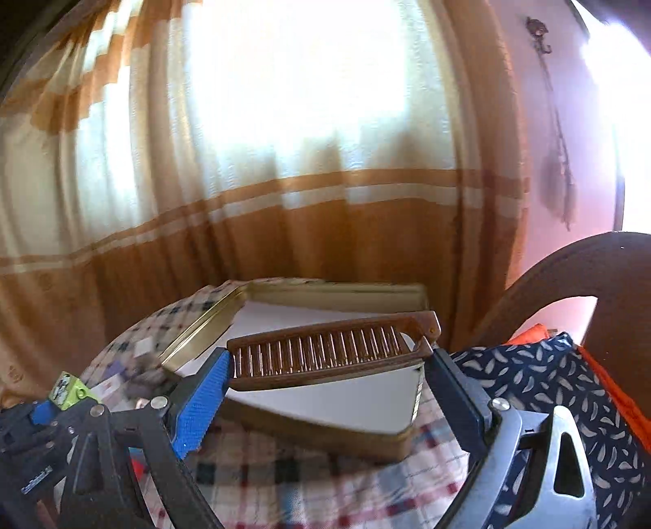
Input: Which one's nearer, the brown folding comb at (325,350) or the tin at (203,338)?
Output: brown folding comb
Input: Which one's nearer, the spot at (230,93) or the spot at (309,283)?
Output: spot at (309,283)
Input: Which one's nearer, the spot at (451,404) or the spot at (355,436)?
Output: spot at (451,404)
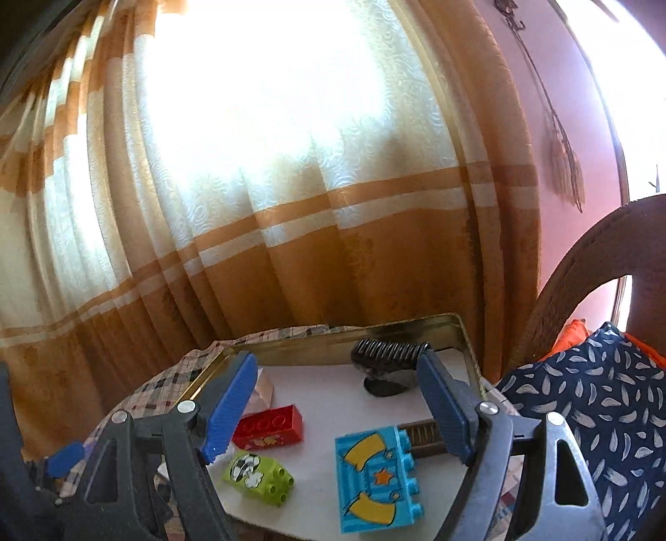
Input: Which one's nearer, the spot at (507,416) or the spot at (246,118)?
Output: spot at (507,416)
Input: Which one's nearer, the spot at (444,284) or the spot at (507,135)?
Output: spot at (507,135)
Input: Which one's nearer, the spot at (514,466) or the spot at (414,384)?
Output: spot at (514,466)
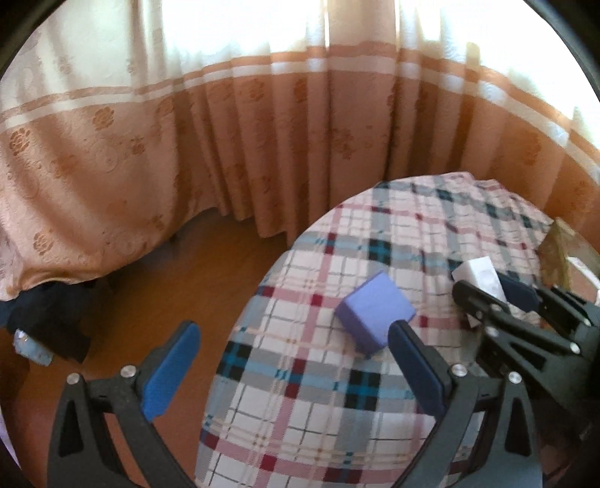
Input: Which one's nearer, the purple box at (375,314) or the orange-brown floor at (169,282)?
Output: purple box
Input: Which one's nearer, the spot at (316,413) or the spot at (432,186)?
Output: spot at (316,413)
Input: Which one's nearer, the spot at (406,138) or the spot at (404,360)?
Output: spot at (404,360)
